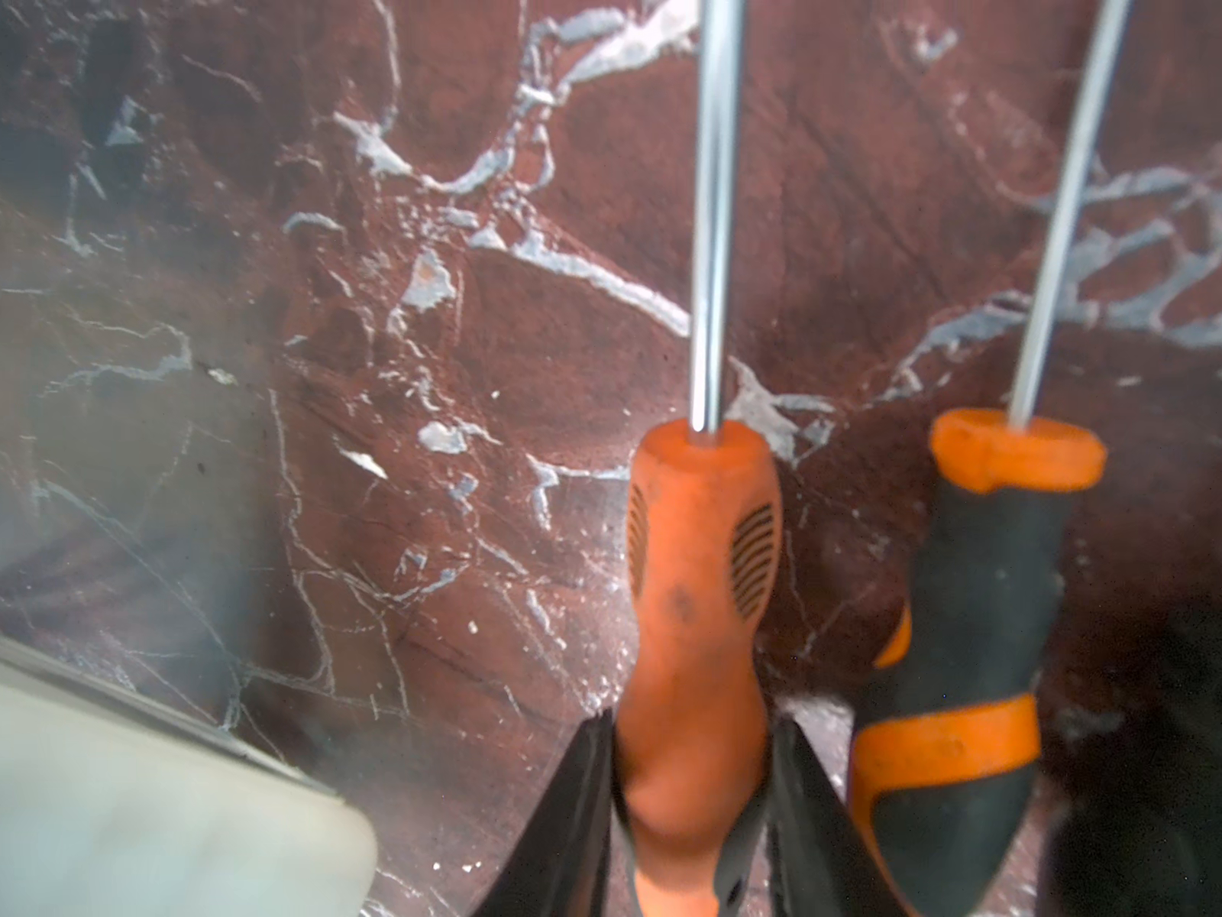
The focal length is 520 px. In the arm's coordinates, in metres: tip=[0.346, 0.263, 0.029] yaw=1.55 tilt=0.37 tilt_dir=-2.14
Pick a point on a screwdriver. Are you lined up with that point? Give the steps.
Screwdriver: at (945, 737)
Going straight down, the gripper lands at: (689, 746)
Offset right in the image: about 0.040 m
Offset up in the image: about 0.019 m
Image right, in the arm's axes = (cos(yaw), sin(yaw)) = (cos(1.55), sin(1.55)) = (0.021, 1.000)
Image up, in the arm's axes = (-sin(yaw), cos(yaw)) = (-1.000, 0.021)
Move = offset right * image right + offset up * image up = 0.040 * (0.021, 1.000) + 0.019 * (-1.000, 0.021) = (-0.018, 0.040) m
Goal = tip + move = (0.346, 0.263) + (-0.018, 0.040) = (0.328, 0.303) m
Length of the move = sqrt((-0.018)^2 + 0.040^2) = 0.044 m
Lined up (within 0.02 m)? 0.044 >= 0.02, so no
